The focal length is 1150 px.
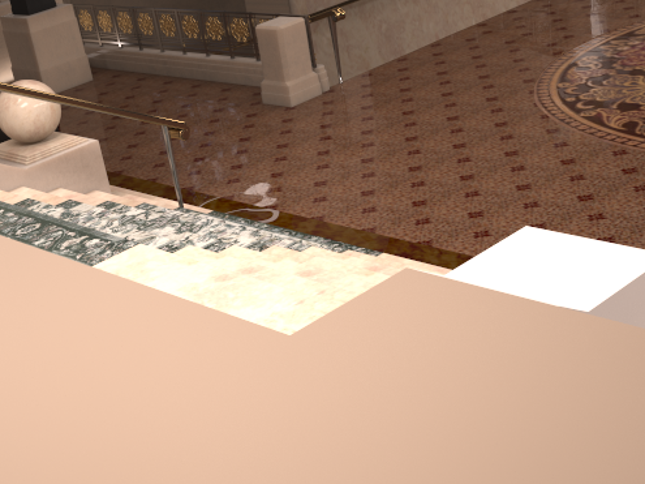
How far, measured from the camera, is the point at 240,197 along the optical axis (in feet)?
31.4

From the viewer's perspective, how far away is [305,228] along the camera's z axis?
8702mm

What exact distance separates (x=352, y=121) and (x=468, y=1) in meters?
5.41

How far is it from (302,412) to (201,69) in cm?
951

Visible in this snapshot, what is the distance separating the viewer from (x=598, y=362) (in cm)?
439

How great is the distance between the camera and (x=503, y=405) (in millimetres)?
4208

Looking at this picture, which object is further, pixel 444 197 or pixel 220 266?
pixel 444 197

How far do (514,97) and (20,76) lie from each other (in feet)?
21.3

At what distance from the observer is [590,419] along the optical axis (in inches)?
159

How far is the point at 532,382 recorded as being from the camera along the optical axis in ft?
14.2

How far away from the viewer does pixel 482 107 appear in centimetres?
1075

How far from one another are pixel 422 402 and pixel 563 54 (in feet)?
27.3

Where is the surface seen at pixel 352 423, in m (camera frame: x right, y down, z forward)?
(0.11, 0.67, 4.24)

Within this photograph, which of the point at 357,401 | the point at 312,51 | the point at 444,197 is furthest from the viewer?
the point at 312,51

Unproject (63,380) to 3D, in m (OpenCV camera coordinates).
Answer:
(-1.13, 0.60, 4.91)

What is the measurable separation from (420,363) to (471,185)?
4.56 meters

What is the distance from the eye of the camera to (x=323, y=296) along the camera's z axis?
5.61m

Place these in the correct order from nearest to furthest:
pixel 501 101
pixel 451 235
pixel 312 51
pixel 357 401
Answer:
1. pixel 357 401
2. pixel 451 235
3. pixel 501 101
4. pixel 312 51

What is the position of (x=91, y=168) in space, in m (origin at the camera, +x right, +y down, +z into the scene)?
(-1.79, -0.56, 8.87)

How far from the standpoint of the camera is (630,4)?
13.4 m

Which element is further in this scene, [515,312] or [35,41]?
[35,41]

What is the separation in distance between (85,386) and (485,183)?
4855 mm

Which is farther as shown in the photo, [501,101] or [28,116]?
[501,101]
